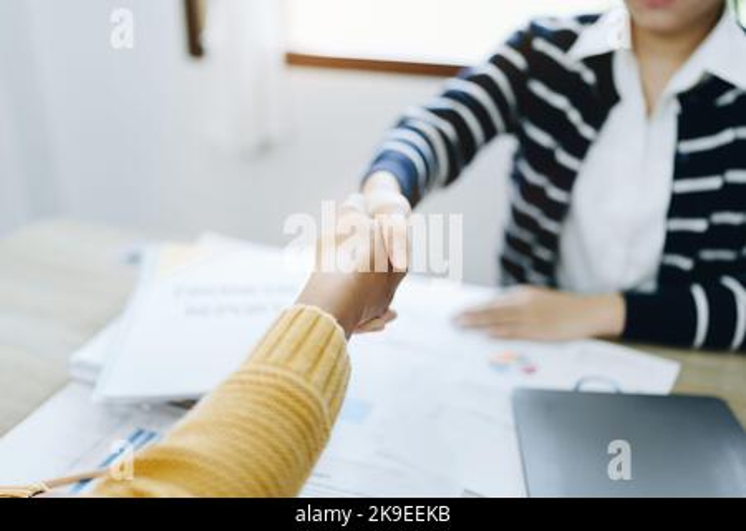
[request] I want the one farther from the camera, the yellow knit sweater sleeve or the stack of papers at x=188, y=321.
a. the yellow knit sweater sleeve
b. the stack of papers
[reply] b.
[request] The yellow knit sweater sleeve — how wide is it in reality?
a. 15.2 cm
b. 9.9 cm
[reply] b.
[request] 7.5 cm of clearance, enough for the stack of papers at x=188, y=321?
a. No
b. Yes
[reply] a.
[request] Quick one: depth of the yellow ribbed cuff at x=309, y=350?
a. 147.8 cm
b. 91.7 cm
[reply] b.
[request] The stack of papers at x=188, y=321 and the yellow ribbed cuff at x=309, y=350: distance?
a. 16.0 cm
b. 25.6 cm
c. 41.0 cm
d. 65.8 cm
[reply] c.
